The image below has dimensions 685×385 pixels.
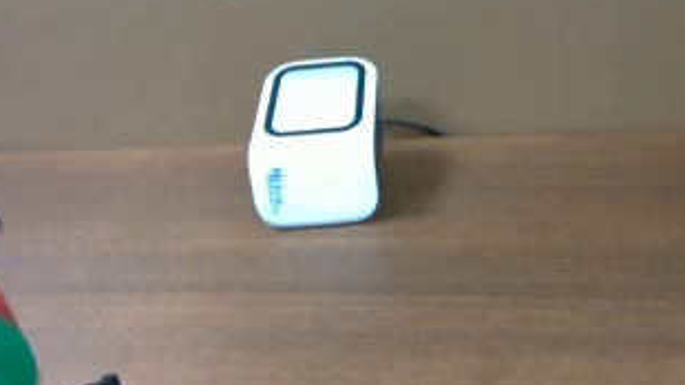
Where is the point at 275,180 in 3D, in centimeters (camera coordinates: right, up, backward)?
(-4.4, 0.9, -52.0)

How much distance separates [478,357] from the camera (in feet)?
1.243

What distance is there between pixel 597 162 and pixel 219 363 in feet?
1.047

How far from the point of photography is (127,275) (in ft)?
1.703

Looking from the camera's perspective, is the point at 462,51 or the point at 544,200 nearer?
the point at 544,200

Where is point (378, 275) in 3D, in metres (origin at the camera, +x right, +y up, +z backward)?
(0.025, -0.052, -0.464)

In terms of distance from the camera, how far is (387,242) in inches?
19.58

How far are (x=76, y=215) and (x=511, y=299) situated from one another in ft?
1.201

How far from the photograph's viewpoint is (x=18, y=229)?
61.0 cm

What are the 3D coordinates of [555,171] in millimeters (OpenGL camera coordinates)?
(168, 16, -547)

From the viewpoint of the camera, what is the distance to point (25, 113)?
0.745 m

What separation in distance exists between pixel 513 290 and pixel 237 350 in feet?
0.532

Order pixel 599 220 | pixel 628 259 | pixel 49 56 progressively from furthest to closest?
pixel 49 56 → pixel 599 220 → pixel 628 259

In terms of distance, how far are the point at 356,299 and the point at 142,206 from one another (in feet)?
0.785

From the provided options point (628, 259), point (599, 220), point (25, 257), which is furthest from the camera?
point (25, 257)

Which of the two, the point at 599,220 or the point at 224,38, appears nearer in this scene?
the point at 599,220

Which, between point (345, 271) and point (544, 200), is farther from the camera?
point (544, 200)

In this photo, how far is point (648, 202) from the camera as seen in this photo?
48.4 cm

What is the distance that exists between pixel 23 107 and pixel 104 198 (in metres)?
0.173

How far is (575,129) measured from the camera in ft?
1.978

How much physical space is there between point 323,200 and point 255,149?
6.0 centimetres

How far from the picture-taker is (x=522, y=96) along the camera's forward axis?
60.1 cm

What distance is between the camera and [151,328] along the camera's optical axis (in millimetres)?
458
